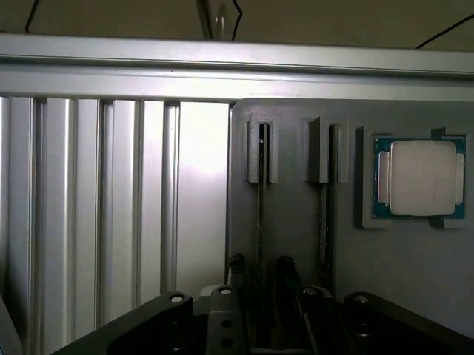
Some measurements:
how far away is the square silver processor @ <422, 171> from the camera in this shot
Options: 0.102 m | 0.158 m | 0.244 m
0.158 m
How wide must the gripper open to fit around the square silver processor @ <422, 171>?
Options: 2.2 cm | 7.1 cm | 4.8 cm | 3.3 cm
4.8 cm
